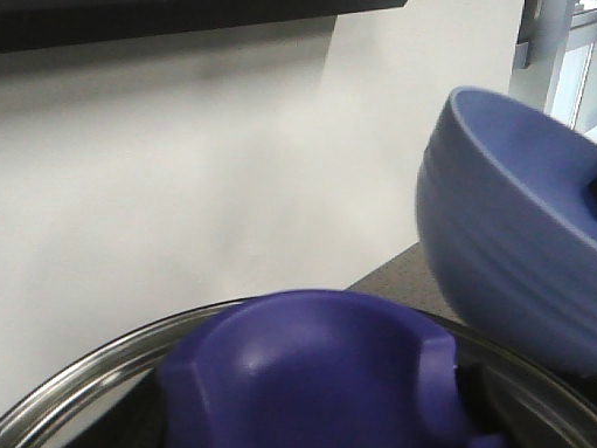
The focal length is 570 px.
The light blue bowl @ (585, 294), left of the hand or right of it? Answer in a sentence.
Aligning the TCP with the light blue bowl @ (585, 294) requires a shift to the right.

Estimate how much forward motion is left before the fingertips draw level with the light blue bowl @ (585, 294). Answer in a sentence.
Along the gripper's pointing direction, the light blue bowl @ (585, 294) lies ahead of the fingertips by 7.8 cm.

